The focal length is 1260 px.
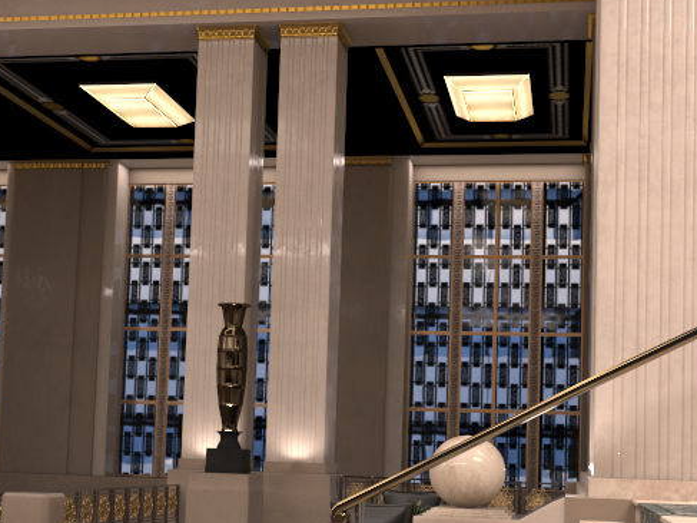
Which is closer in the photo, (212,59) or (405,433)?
(212,59)

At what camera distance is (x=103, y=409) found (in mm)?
22223

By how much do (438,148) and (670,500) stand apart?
47.1 ft

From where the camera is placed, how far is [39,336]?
22552 millimetres

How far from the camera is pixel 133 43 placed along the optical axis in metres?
16.4

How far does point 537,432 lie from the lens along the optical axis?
21.4 metres

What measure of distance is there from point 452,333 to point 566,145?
3.71 m

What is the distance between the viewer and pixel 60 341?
22465 millimetres

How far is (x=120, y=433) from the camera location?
74.5ft

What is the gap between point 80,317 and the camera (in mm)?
22519

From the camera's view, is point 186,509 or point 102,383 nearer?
point 186,509

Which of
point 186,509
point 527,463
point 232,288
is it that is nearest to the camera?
point 186,509

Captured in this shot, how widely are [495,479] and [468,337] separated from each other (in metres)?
13.8

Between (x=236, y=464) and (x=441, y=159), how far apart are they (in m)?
10.0

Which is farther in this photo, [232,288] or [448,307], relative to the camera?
[448,307]

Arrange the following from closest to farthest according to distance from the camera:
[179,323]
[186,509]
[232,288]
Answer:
[186,509]
[232,288]
[179,323]

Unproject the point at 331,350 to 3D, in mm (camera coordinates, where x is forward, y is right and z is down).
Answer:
(15039, -207, 1066)

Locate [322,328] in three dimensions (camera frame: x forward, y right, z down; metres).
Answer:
(14.83, -0.31, 0.80)

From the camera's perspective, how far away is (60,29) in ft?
52.2

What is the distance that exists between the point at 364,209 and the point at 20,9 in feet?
25.3

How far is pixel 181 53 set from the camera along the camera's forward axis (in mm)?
16703

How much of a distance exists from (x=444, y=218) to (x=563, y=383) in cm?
354

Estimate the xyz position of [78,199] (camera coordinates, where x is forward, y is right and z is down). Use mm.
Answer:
(22832, -4887, -1099)
